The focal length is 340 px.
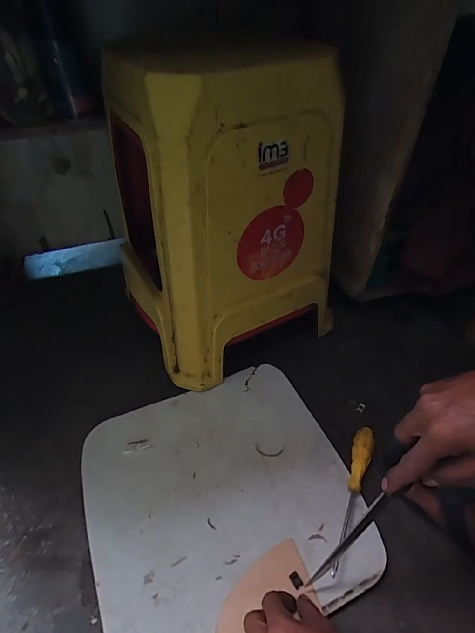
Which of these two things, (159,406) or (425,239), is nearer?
(159,406)

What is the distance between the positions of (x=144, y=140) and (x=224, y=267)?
188 millimetres

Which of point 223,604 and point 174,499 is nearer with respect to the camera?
point 223,604

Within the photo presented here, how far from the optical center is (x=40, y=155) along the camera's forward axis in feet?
2.290

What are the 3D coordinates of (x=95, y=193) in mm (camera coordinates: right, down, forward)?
(-325, -282, 787)

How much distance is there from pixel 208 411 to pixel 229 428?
0.157ft

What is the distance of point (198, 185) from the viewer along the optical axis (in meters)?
0.403

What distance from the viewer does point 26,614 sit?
43.3 centimetres

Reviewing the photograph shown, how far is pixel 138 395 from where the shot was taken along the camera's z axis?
25.09 inches

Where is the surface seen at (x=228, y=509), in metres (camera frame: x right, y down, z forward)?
(-0.013, 0.286, 0.508)

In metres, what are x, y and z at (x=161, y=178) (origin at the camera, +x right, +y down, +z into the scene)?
(-0.088, -0.159, 0.395)

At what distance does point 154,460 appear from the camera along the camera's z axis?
0.549 meters

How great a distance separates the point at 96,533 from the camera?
1.590 ft

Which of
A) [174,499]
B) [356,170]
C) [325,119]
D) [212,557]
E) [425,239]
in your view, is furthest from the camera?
[425,239]

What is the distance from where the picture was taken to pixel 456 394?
1.037ft

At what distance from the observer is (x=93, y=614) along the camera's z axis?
435 millimetres

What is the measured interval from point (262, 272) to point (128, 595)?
47.4 centimetres

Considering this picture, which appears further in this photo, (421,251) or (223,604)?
(421,251)

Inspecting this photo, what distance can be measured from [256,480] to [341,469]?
0.134m

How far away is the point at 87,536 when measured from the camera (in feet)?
1.591

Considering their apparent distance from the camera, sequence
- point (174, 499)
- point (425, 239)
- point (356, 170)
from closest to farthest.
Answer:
1. point (174, 499)
2. point (356, 170)
3. point (425, 239)

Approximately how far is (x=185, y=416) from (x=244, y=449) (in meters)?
0.116

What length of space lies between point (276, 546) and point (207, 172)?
0.502 metres
